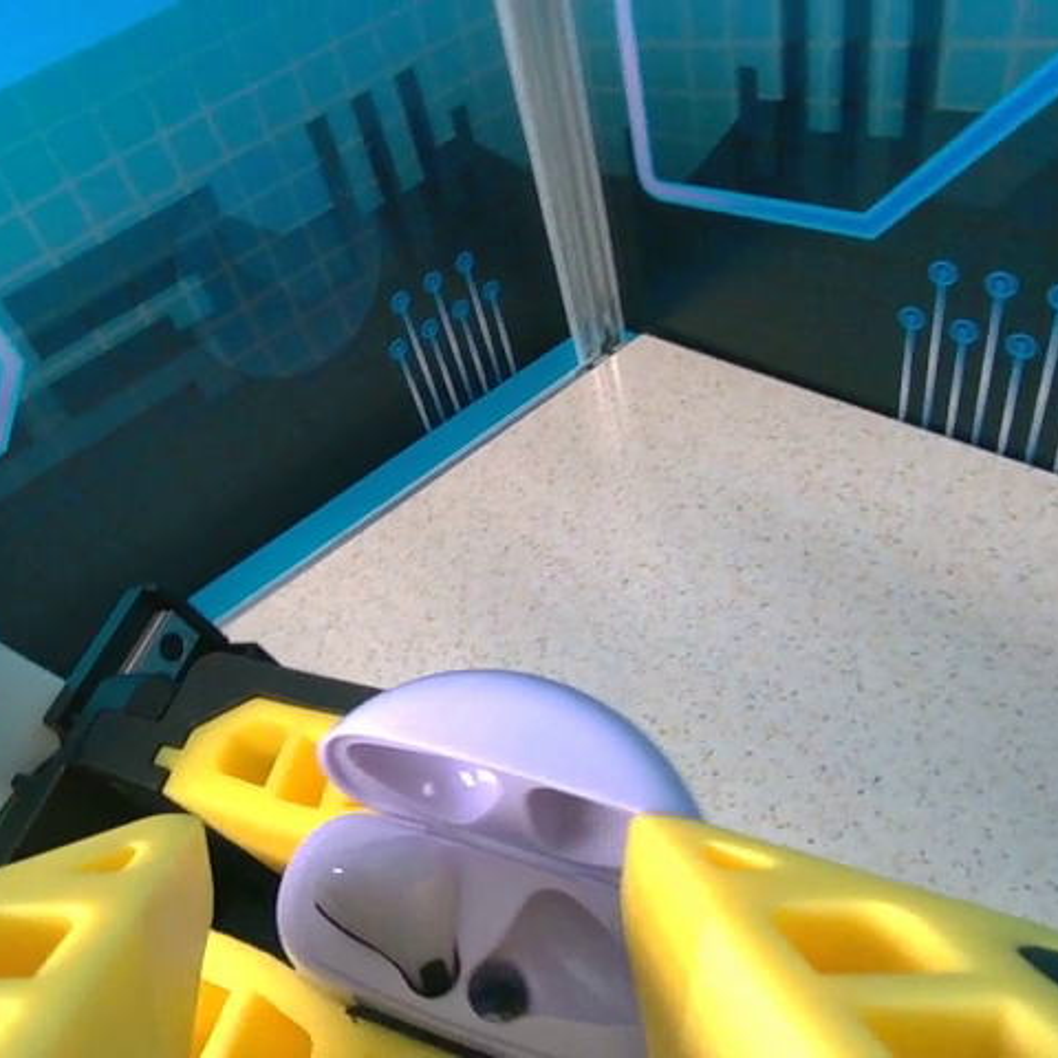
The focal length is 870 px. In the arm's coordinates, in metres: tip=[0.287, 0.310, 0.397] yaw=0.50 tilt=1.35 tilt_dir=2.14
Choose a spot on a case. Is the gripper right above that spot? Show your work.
Case: pixel (466, 913)
Where the gripper would land: (454, 926)
Offset right in the picture: about 0.001 m
Offset up in the picture: about 0.003 m
Picture right, in the arm's axes = (cos(yaw), sin(yaw)) = (cos(0.50), sin(0.50)) = (0.878, 0.479)
Picture up, in the arm's axes = (-sin(yaw), cos(yaw)) = (-0.479, 0.878)
Move = offset right * picture right + offset up * picture up = 0.001 * (0.878, 0.479) + 0.003 * (-0.479, 0.878) = (-0.001, 0.003) m
New position = tip + move = (0.287, 0.310) + (-0.001, 0.003) = (0.286, 0.313) m
Length of the move = sqrt((-0.001)^2 + 0.003^2) = 0.003 m
Lined up (within 0.02 m)? 0.003 < 0.02, so yes
